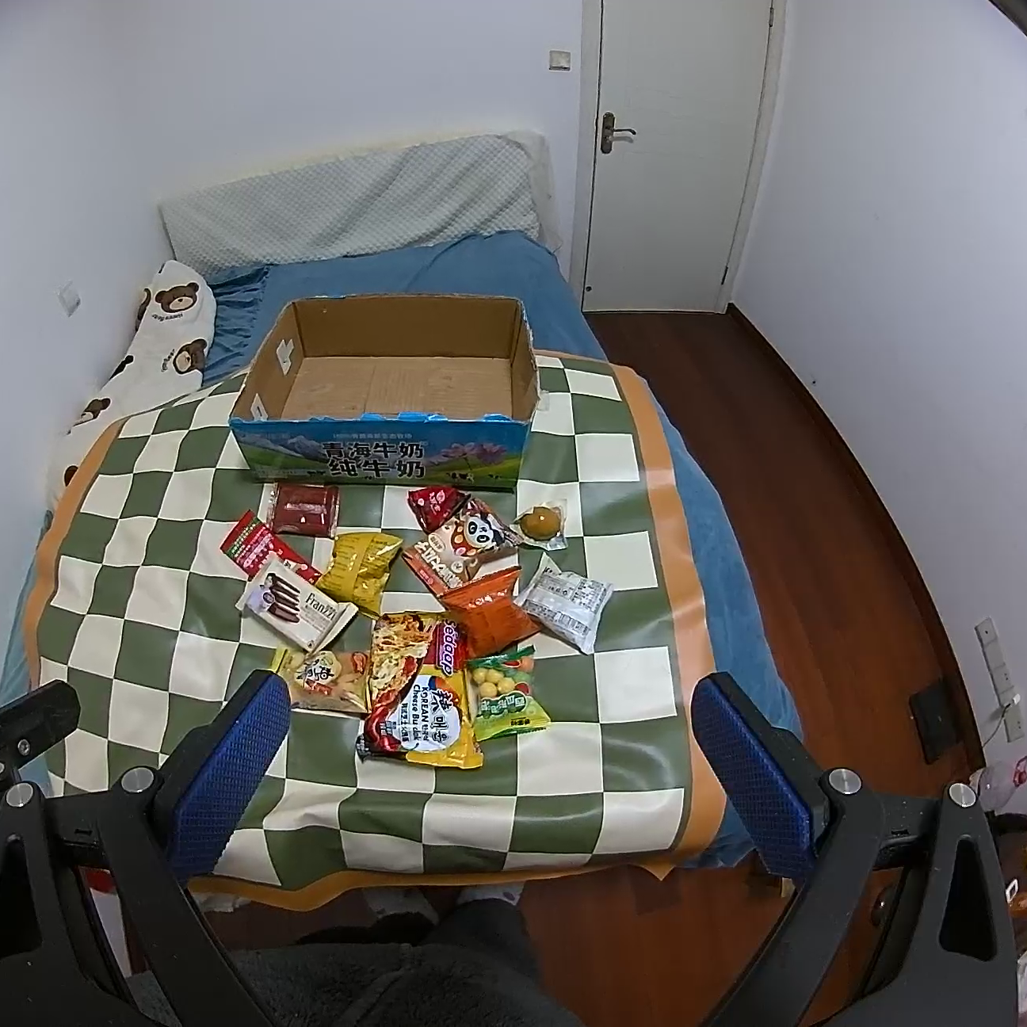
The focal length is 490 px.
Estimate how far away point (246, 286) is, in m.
1.381
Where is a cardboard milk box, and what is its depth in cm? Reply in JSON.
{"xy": [383, 388], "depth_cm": 67.7}
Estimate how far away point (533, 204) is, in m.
1.530
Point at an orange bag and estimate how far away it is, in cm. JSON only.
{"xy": [485, 610], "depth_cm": 49.8}
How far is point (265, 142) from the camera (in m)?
1.102
